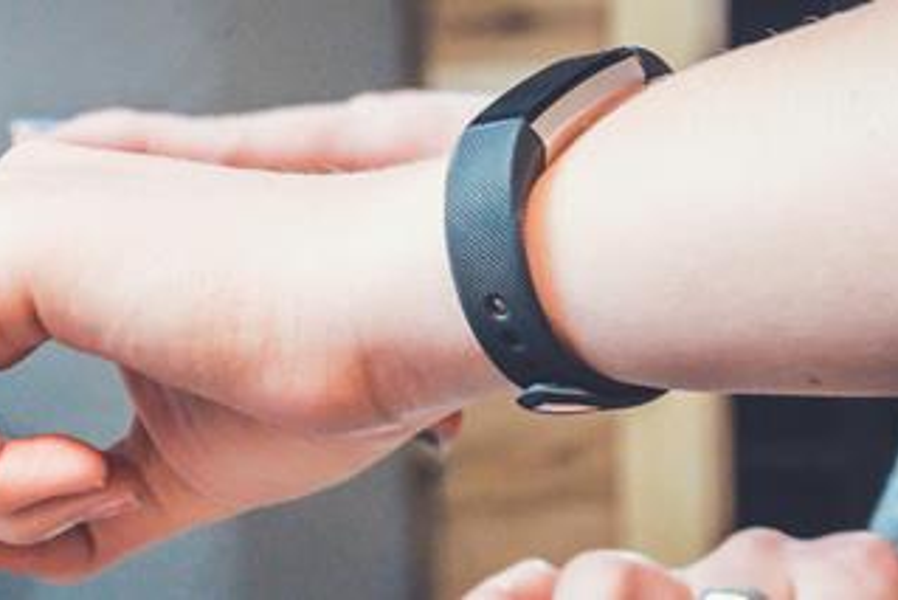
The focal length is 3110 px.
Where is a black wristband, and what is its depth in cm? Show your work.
Position in the image: (499, 226)
Edges: (519, 404), (544, 69)
Span in the image = sqrt((544 - 519)**2 + (404 - 69)**2) = 336 px
Real span ~ 6.4 cm
Distance = focal length * real span / span in the image = 3110 * 6.4 / 336 = 59.2 cm
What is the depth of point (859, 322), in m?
0.559
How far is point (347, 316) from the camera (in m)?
0.610
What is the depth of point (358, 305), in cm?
60.8
